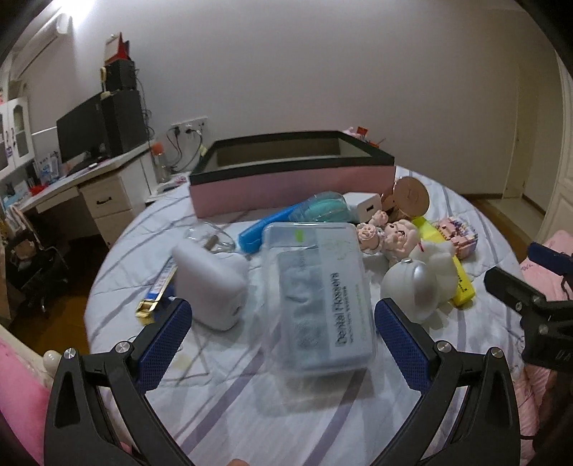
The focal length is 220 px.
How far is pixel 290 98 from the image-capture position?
117.8 centimetres

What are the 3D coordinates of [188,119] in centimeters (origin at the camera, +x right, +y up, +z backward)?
(-58.5, 73.6, -116.6)

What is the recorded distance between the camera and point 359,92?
1.179 meters

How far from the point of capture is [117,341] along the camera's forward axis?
12.3cm

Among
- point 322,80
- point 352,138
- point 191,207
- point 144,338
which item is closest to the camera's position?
point 144,338

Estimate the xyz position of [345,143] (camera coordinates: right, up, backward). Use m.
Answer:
(0.131, 0.188, -0.410)

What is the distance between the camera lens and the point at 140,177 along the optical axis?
100.1 centimetres

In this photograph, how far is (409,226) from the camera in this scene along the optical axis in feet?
0.556

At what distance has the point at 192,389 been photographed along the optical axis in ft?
0.329

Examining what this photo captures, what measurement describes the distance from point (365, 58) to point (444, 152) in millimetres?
1083

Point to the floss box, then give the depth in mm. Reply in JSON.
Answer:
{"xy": [316, 297], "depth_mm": 101}

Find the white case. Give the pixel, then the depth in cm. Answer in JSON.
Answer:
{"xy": [211, 284], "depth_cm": 13.0}

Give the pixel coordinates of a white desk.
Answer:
(89, 179)

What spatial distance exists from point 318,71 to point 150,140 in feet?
3.791

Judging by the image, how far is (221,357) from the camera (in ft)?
0.394

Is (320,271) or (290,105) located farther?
(290,105)

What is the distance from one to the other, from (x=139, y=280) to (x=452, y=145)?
2.270 m

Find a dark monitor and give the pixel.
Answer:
(79, 132)

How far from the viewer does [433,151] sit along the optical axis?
1451 mm

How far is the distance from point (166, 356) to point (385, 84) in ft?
5.644

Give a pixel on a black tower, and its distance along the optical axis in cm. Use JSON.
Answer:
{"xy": [124, 120], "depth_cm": 85.7}

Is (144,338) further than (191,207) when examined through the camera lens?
No

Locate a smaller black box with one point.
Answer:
[119,75]
